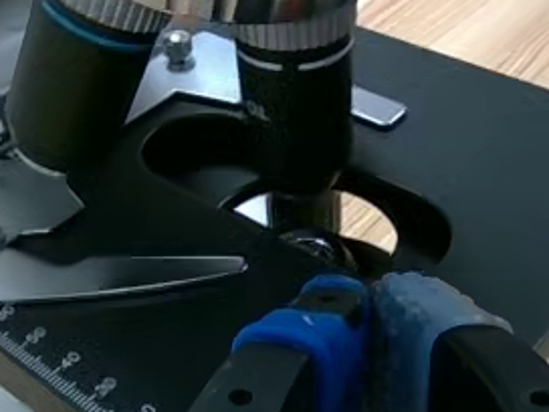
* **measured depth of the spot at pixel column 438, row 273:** 15.4 cm
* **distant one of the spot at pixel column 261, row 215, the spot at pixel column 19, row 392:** the spot at pixel column 261, row 215
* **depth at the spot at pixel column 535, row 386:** 9.2 cm
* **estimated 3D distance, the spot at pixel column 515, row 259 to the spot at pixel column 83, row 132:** 9.4 cm
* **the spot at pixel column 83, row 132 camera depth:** 17.4 cm
